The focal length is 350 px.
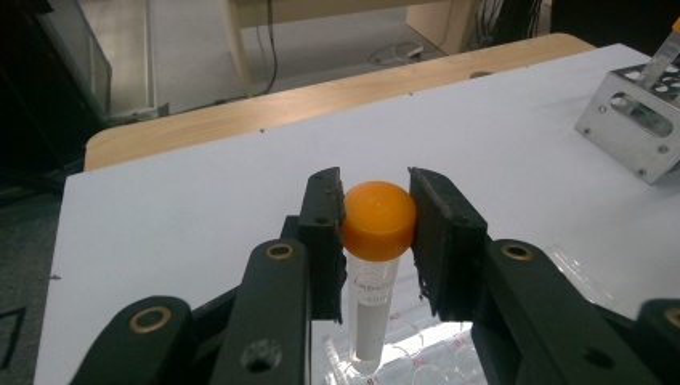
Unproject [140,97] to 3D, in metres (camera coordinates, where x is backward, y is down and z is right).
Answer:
(-1.666, -0.459, -0.959)

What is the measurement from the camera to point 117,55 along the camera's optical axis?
77.00 inches

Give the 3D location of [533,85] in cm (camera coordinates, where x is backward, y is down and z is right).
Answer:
(-47.6, -14.7, 26.6)

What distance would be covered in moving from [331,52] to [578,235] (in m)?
1.930

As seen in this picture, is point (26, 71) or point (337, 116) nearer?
point (337, 116)

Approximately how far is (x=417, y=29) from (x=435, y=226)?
7.933 feet

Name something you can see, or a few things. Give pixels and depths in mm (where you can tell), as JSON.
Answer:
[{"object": "clear rack", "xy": [438, 361]}, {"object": "cap", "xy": [379, 218], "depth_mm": 95}]

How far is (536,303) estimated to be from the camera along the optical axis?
0.058 m

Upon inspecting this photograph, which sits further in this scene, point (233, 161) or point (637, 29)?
point (637, 29)

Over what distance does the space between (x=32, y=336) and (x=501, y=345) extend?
4.000ft

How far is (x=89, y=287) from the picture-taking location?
0.267m

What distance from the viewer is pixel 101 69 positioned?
1.499 meters

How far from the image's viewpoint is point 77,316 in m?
0.252

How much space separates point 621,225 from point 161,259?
0.405 m

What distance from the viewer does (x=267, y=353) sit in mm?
49

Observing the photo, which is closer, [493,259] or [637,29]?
[493,259]

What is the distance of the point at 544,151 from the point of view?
0.382m

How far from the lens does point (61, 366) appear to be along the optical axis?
0.230 metres
